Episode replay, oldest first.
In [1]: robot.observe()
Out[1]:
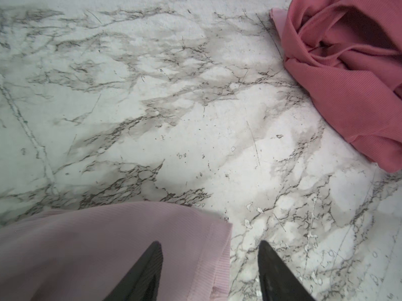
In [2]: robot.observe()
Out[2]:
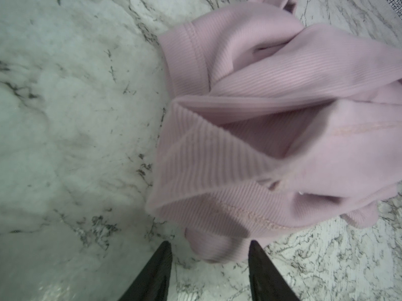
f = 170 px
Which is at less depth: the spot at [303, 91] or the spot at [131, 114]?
The spot at [303, 91]
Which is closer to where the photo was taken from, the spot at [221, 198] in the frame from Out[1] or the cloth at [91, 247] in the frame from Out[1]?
The cloth at [91, 247] in the frame from Out[1]
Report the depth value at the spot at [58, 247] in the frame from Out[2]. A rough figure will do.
91 mm
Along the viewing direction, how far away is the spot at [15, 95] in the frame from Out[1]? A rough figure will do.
177 mm
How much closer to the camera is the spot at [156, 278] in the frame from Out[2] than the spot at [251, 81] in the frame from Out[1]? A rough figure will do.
155 mm
